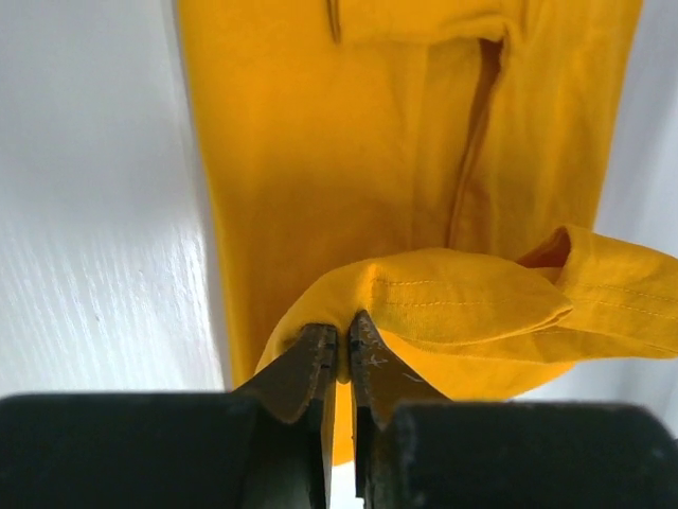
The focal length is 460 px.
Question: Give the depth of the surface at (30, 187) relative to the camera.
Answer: 16.1 centimetres

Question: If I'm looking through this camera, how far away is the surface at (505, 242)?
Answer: 24.4 centimetres

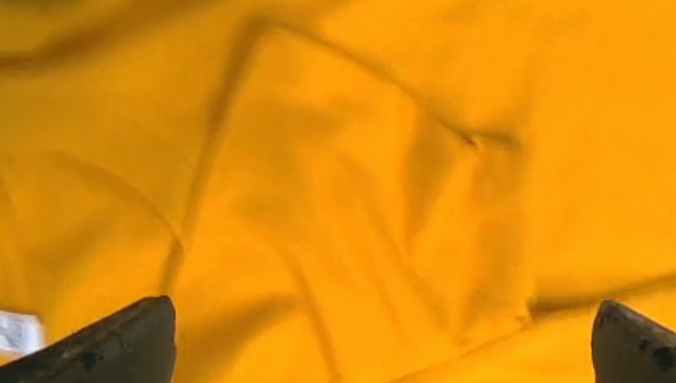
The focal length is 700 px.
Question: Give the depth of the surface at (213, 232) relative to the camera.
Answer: 26.5 centimetres

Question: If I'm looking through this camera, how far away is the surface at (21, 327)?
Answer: 25.2 centimetres

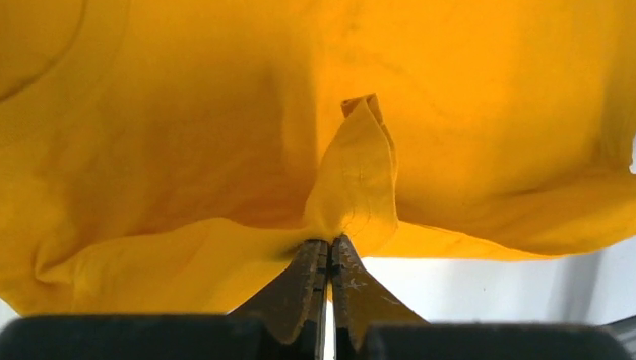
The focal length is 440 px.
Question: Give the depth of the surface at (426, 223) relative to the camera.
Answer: 37.4 centimetres

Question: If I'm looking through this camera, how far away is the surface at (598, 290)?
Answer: 54.6 centimetres

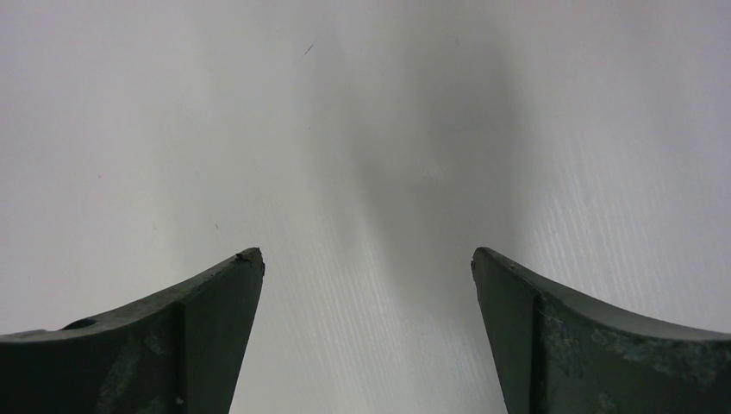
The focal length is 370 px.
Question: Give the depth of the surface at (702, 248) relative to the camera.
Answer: 23.8 centimetres

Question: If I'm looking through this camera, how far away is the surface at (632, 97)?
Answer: 24.2 centimetres

